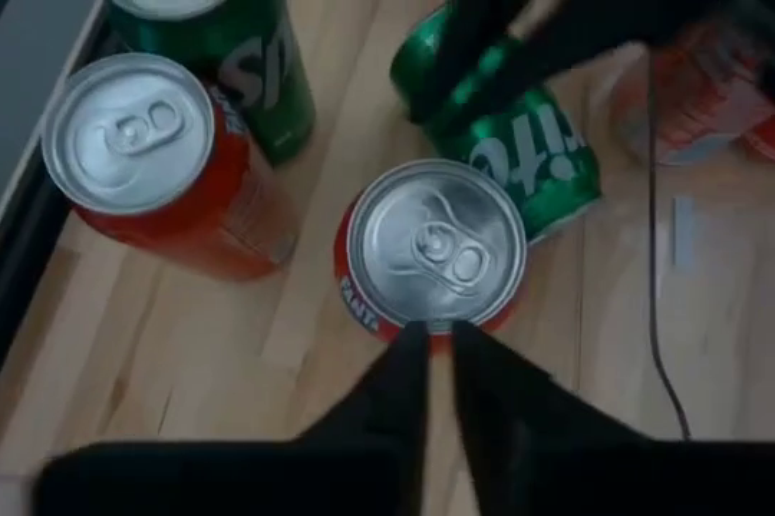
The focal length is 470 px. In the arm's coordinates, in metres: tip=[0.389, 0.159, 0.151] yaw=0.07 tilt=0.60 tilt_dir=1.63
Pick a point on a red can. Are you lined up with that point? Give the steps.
Red can: pixel (434, 258)
Where the gripper would land, going straight down: (408, 366)
Gap right in the picture ≈ 0.003 m
Gap up in the picture ≈ 0.027 m
Picture right, in the arm's axes = (cos(yaw), sin(yaw)) = (cos(0.07), sin(0.07)) = (0.998, 0.070)
Picture up, in the arm's axes = (-sin(yaw), cos(yaw)) = (-0.070, 0.998)
Move = gap right · picture right + gap up · picture up = 0.003 · (0.998, 0.070) + 0.027 · (-0.070, 0.998) = (0.001, 0.027) m
Target = tip + move = (0.389, 0.159) + (0.001, 0.027) = (0.390, 0.186) m
Distance to move = √(0.001² + 0.027²) = 0.027 m
Lined up (within 0.02 m)? 0.027 ≥ 0.02, so no
